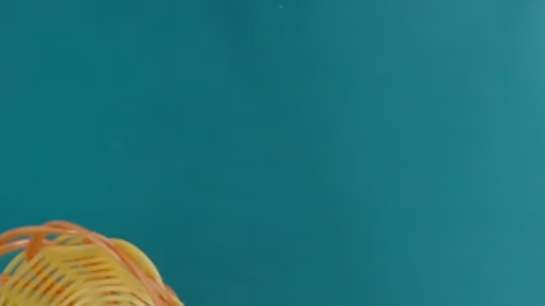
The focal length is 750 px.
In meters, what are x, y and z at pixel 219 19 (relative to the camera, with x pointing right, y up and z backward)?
(-0.043, 0.108, -0.615)

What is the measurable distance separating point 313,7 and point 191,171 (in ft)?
0.630

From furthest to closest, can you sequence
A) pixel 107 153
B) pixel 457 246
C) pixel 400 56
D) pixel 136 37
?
pixel 400 56 → pixel 457 246 → pixel 136 37 → pixel 107 153

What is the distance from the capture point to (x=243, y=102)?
1.960 ft

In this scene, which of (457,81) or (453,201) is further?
(457,81)

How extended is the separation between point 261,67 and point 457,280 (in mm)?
233

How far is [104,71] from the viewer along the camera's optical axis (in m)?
0.560

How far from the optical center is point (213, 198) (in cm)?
55.9

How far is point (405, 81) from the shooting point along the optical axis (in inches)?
26.27

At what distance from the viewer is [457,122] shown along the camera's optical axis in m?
0.674

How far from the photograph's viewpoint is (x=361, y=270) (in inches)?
23.14

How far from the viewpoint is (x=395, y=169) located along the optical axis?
2.073ft

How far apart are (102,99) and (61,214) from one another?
0.309 ft

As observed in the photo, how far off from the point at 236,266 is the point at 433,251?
171 millimetres

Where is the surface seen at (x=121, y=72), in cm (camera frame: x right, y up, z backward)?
(-11.4, 6.0, -56.5)

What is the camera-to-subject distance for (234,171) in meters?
0.574

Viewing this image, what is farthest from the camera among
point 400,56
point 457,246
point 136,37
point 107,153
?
point 400,56

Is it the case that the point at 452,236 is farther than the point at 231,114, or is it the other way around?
the point at 452,236

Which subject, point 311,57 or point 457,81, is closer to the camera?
point 311,57

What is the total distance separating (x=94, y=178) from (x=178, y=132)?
0.245 ft

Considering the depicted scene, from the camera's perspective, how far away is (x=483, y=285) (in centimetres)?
62.7

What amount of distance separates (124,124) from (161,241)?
9.1 centimetres

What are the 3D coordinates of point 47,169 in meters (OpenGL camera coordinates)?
(-0.157, -0.011, -0.517)
